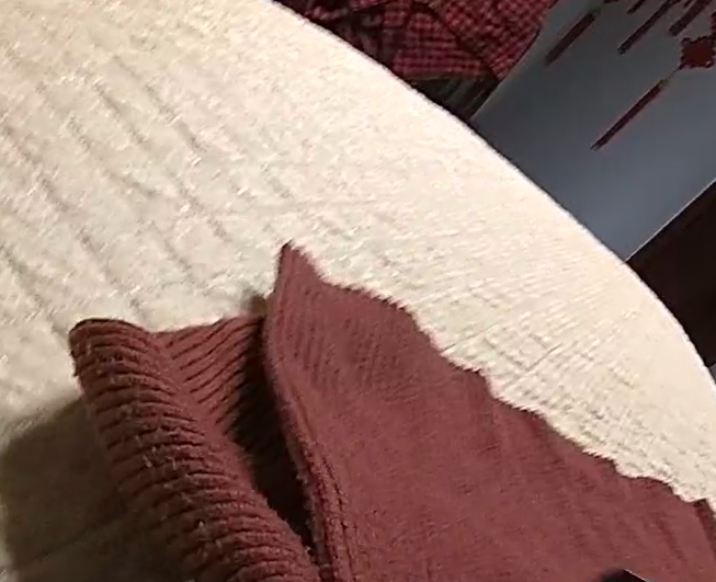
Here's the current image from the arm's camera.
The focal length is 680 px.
In this image, is the spot at column 545, row 174 over 2 m away from the camera? Answer yes or no. yes
Is the spot at column 276, row 237 in excess of 0.1 m from the lens? Answer yes or no. yes
Which one is more distant from the lens: the spot at column 684, row 429 or the spot at column 313, row 461? spot at column 684, row 429
